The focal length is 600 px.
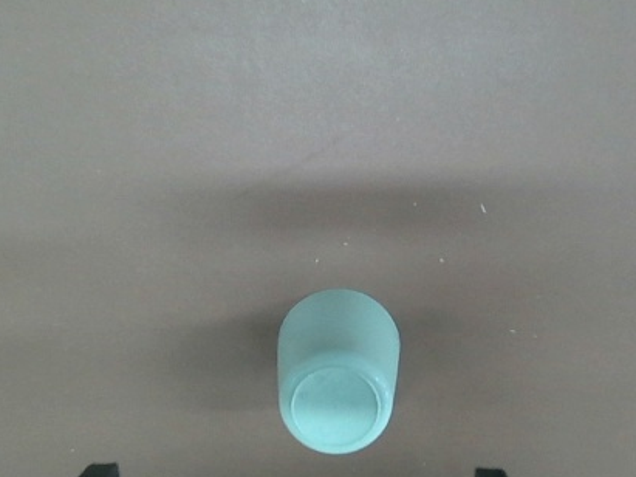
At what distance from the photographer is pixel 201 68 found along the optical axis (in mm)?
347

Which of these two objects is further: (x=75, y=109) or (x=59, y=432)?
(x=59, y=432)

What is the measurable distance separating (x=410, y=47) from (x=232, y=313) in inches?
7.49

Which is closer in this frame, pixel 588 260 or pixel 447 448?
pixel 588 260

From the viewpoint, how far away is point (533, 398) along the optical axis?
14.85 inches

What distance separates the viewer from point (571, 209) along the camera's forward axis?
35.2 centimetres

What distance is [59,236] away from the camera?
371mm

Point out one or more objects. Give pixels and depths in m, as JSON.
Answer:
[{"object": "cup", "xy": [339, 375], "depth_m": 0.289}]

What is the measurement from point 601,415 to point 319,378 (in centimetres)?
20.9

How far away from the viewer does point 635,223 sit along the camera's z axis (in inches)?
13.84

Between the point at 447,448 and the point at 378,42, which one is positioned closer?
the point at 378,42

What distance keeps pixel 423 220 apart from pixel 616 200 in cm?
11.6

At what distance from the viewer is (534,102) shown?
34.1 centimetres

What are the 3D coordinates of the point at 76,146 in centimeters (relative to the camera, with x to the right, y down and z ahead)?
(-14.2, -5.4, 35.9)

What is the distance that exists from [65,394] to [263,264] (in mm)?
159

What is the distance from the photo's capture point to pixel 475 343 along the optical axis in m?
0.37

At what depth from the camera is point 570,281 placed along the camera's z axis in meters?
0.36

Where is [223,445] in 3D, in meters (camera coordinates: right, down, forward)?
(-0.062, 0.137, 0.394)
